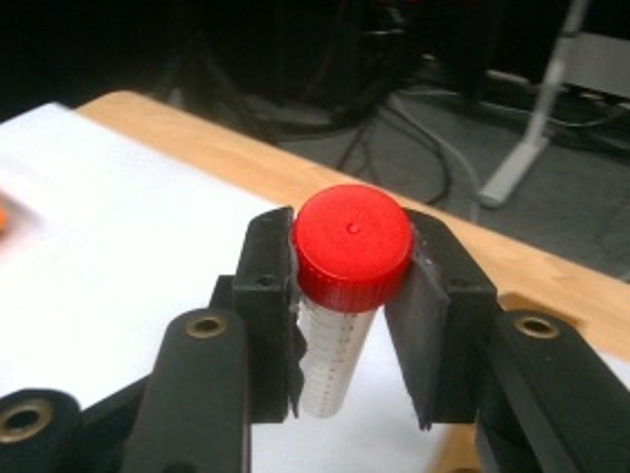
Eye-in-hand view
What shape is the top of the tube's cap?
The top of the cap is round.

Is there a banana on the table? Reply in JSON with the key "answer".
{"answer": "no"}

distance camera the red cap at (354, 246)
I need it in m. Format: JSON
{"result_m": 0.07}

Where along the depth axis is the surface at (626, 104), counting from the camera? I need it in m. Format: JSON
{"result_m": 1.84}

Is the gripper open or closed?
The gripper is partly closed, with its jaws around a tube.

